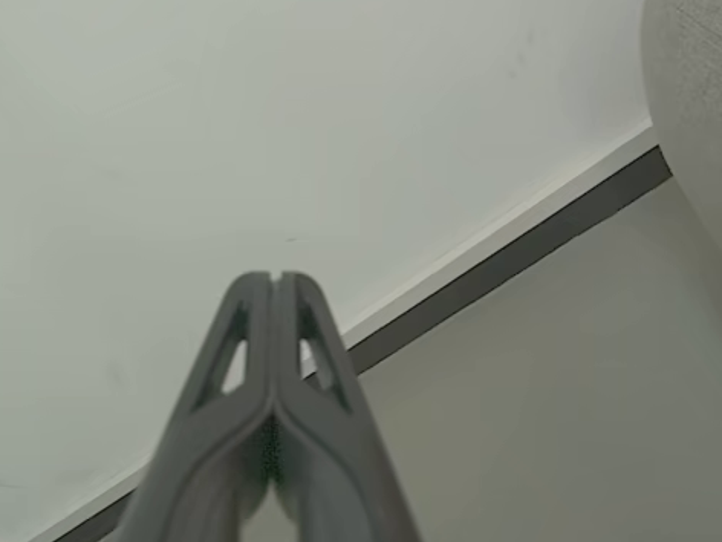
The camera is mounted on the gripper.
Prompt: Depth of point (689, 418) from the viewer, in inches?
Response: 24.2 in from the camera.

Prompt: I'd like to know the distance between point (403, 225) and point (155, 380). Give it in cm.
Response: ~35.0 cm

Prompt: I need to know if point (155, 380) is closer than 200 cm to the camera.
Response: yes

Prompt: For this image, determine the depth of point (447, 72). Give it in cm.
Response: It's roughly 68.9 cm from the lens.

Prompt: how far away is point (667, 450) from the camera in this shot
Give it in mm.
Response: Looks like 609 mm.

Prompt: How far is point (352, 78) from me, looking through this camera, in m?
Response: Somewhere near 0.681 m.

